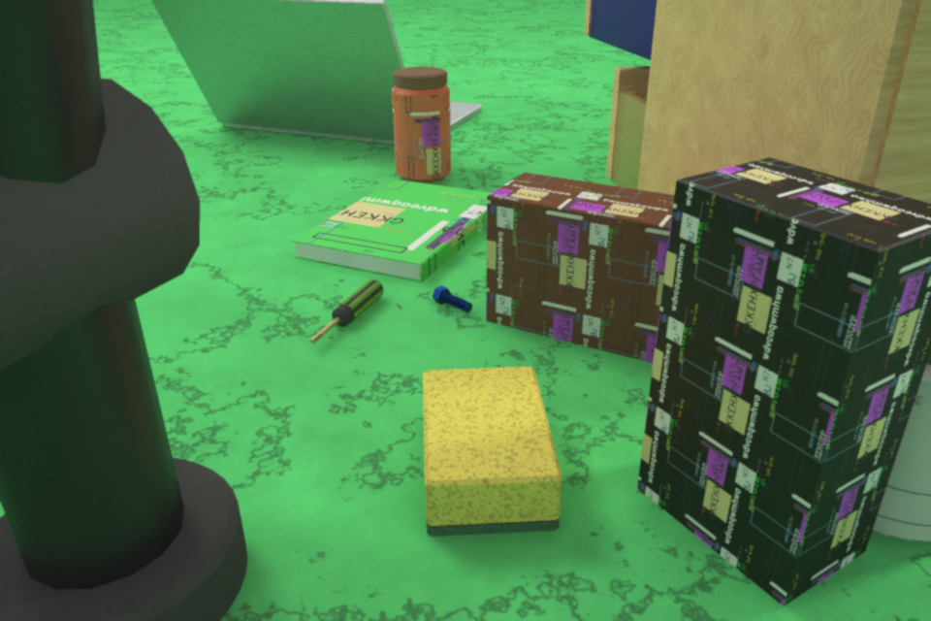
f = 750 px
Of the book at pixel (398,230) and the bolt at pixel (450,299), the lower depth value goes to the bolt.
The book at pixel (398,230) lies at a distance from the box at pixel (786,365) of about 44.5 centimetres.
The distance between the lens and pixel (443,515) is 36.8 centimetres.
